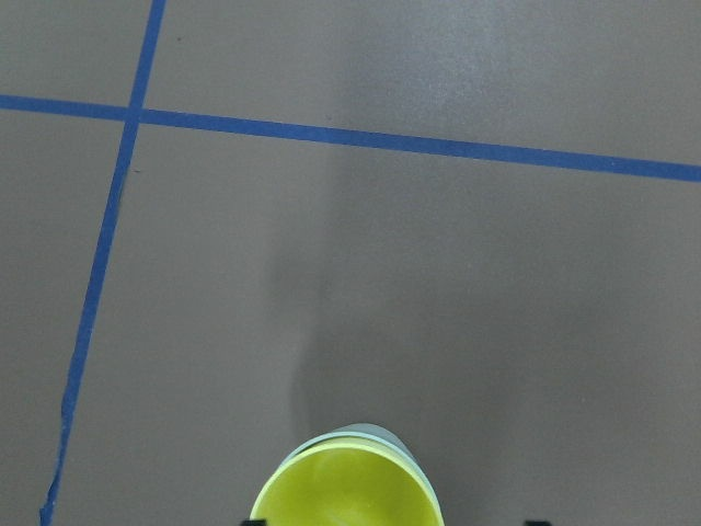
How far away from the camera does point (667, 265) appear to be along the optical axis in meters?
0.305

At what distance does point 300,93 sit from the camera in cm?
33.6

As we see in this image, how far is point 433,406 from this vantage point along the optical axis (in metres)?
0.304

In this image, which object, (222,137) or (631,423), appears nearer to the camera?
(631,423)

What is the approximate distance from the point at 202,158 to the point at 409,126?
13.8cm

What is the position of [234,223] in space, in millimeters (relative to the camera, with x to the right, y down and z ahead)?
(-75, -25, 327)

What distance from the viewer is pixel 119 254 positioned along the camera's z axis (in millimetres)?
331

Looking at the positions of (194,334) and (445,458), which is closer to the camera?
(445,458)

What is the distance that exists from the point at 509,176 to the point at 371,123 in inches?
3.73

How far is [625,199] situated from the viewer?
311 millimetres

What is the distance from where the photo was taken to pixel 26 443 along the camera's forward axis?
31.9 cm

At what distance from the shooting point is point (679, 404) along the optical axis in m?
0.294

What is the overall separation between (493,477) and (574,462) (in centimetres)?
4.8

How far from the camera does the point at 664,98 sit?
317mm

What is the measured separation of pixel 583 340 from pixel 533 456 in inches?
2.94

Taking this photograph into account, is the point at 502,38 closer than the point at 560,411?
No

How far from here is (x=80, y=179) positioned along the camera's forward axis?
1.115 ft

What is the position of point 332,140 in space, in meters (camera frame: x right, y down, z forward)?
(-0.012, -0.078, 0.328)

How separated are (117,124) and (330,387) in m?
0.226

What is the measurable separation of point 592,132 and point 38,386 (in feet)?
1.271

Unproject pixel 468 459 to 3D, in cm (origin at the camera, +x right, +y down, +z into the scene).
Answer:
(6.9, 11.7, 29.8)
